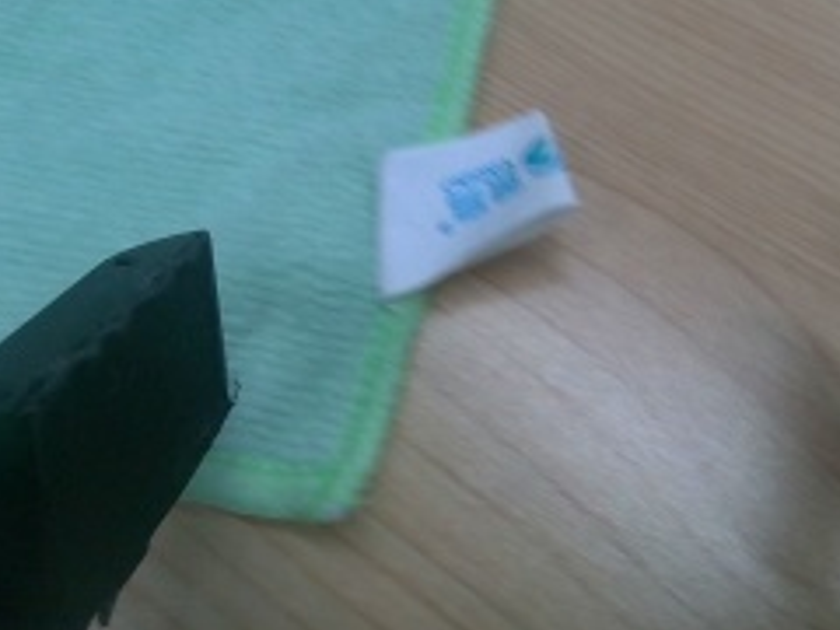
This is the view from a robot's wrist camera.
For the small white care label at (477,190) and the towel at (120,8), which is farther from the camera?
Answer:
the towel
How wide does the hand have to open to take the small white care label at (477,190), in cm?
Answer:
1.9 cm
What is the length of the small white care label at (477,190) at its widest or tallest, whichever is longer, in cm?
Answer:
3.0 cm
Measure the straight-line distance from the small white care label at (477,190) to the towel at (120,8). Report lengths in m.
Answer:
0.081 m
